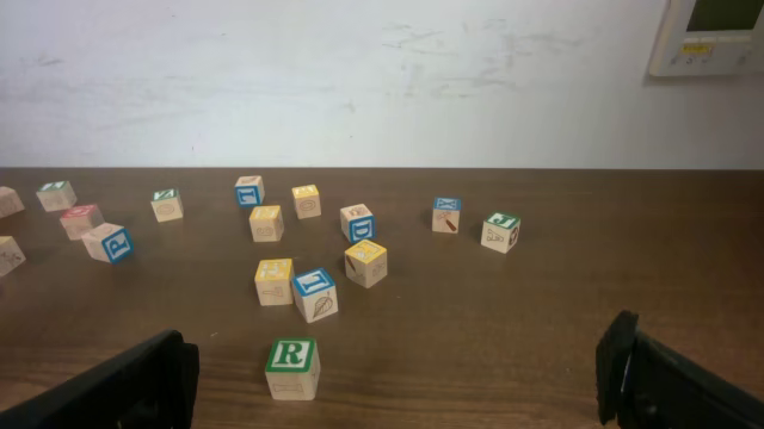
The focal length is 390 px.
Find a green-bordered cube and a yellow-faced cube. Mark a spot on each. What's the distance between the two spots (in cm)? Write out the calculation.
Green-bordered cube: pixel (293, 368), depth ≈ 25.9 cm
Yellow-faced cube: pixel (364, 255), depth ≈ 37.0 cm
Gap across the image ≈ 7.8 cm
Depth gap = 37.0 - 25.9 = 11.1 cm
Straight-line distance = √(gap across the image² + depth gap²) = √(7.8² + 11.1²) = 13.6 cm
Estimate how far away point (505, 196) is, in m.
0.538
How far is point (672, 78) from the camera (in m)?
0.543
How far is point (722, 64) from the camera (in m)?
0.527
